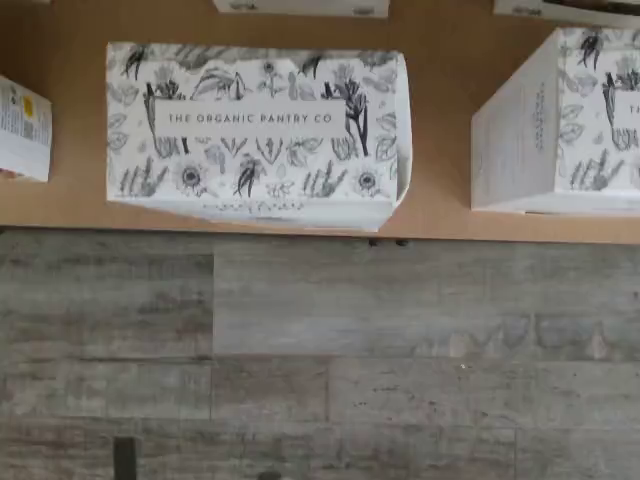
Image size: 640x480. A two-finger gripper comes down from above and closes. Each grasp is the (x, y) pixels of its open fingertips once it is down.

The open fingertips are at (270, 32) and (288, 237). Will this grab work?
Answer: Yes

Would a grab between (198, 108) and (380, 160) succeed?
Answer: No

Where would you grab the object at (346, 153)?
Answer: [[265, 230], [266, 39]]

